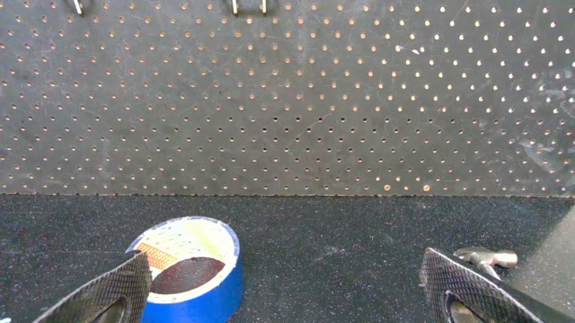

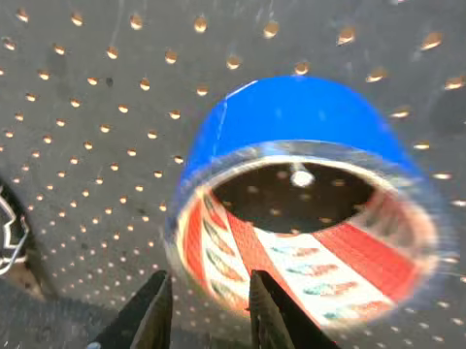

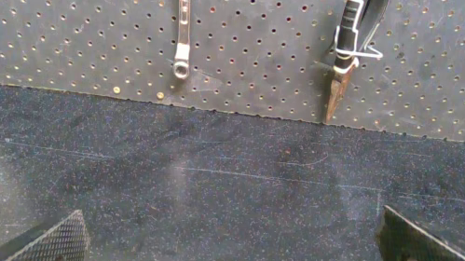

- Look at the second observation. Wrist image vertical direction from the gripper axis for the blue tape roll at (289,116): Up
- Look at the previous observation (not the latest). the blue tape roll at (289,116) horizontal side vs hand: Right
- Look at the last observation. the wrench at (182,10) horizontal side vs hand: Left
